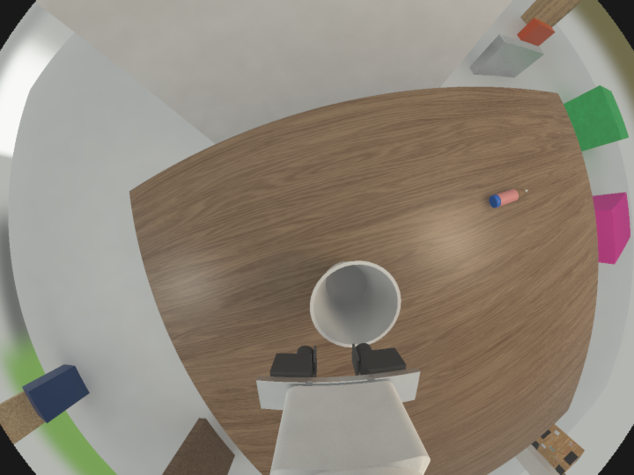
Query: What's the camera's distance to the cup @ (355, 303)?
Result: Roughly 0.261 m.
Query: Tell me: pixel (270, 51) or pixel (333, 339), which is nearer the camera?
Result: Pixel (333, 339).
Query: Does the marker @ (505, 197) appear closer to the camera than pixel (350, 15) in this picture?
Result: Yes.
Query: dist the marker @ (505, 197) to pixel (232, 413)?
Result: Roughly 0.534 m.
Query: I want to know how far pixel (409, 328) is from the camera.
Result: Roughly 0.269 m.
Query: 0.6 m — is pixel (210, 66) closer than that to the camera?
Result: Yes.
